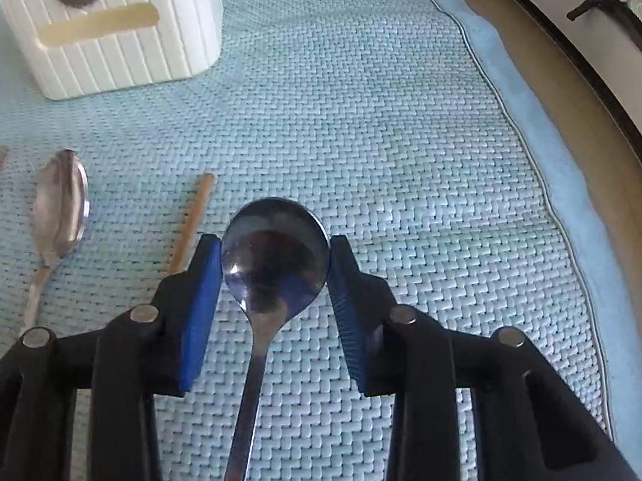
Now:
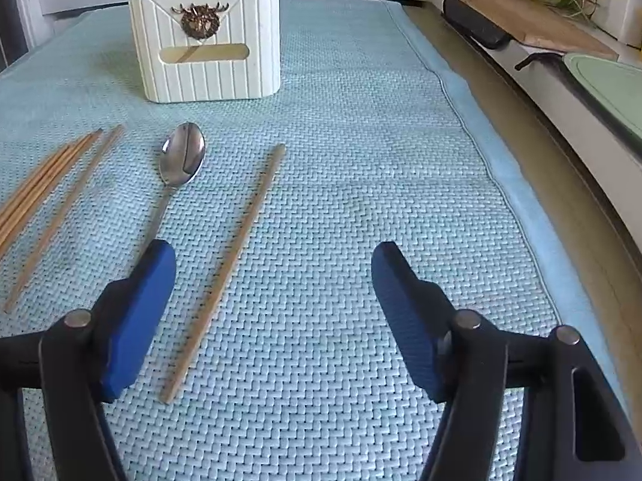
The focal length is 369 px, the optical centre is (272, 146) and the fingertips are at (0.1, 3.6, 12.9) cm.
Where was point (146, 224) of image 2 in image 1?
[20, 329]
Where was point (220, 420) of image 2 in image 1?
out of view
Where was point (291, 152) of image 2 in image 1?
[226, 185]
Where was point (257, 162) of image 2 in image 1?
[171, 208]
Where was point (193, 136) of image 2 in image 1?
[69, 175]
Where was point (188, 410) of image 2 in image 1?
out of view
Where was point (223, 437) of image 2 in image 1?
out of view
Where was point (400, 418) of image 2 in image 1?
out of view
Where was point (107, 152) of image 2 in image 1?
out of view
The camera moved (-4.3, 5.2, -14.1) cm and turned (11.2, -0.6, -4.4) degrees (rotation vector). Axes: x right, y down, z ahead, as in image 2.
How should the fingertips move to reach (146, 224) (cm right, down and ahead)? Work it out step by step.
Same point in image 1: (20, 329)
Lens distortion: too large to triangulate
Depth ≈ 26.2 cm
Right of the camera ≈ -9.5 cm
Down from the camera ≈ 5.9 cm
From the fingertips = (right, down, depth) - fingertips = (-9.5, 5.9, 26.2) - (0.1, 3.6, 12.9) = (-9.6, 2.3, 13.3) cm
Between the fingers? no
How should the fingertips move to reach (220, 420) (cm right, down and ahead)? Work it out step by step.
Same point in image 1: out of view, so can't triangulate
Depth ≈ 14.6 cm
Right of the camera ≈ -2.6 cm
Down from the camera ≈ 13.8 cm
From the fingertips = (right, down, depth) - fingertips = (-2.6, 13.8, 14.6) - (0.1, 3.6, 12.9) = (-2.7, 10.2, 1.7) cm
Between the fingers? no
